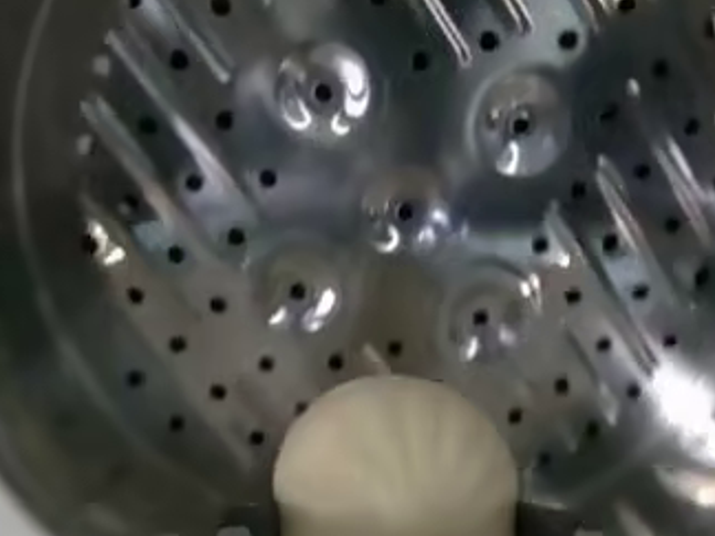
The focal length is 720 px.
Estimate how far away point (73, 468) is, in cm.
23.5
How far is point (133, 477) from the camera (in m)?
0.263
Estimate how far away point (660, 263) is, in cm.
27.9
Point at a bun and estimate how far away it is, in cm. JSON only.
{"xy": [391, 479], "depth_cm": 21.8}
